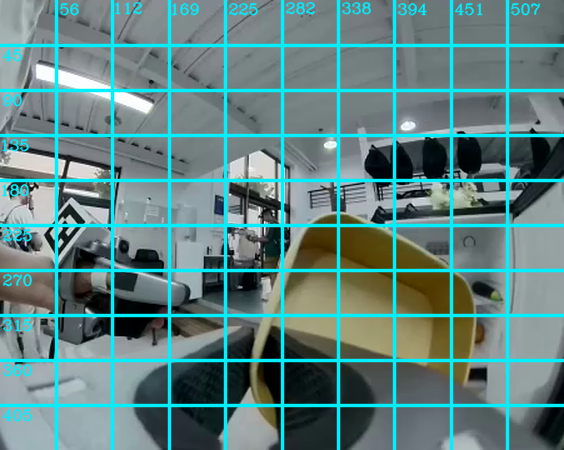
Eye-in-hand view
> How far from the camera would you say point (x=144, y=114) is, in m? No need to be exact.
2.0
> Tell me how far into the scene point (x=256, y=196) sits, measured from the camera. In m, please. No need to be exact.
5.6
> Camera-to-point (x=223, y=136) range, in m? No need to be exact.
2.7
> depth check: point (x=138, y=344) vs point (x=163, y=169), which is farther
point (x=163, y=169)
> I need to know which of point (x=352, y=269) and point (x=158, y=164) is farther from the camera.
point (x=158, y=164)
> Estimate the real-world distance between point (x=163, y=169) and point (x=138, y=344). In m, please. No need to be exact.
3.0
